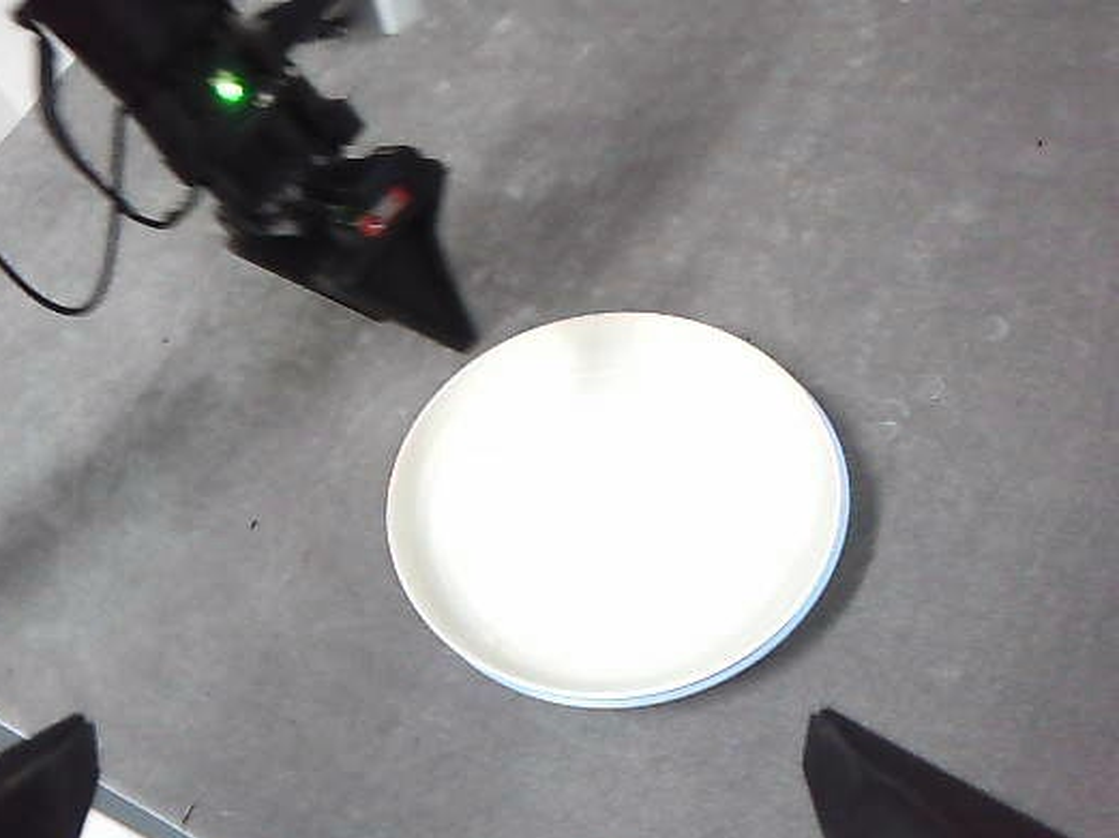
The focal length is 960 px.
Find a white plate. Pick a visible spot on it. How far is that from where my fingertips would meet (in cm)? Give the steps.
Where the fingertips would meet: at (458, 743), depth ≈ 12.3 cm
White plate: at (618, 502), depth ≈ 46.1 cm
Ahead = object depth - fingertip depth = 46.1 - 12.3 = 33.8 cm
Right of the fingertips ≈ 7.9 cm
Down from the fingertips ≈ -3.4 cm
Distance = √(ahead² + right² + down²) = √(33.8² + 7.9² + (-3.4)²) = 34.9 cm
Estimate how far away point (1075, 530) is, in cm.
39.5
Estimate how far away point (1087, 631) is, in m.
0.374
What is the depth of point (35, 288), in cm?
71.8
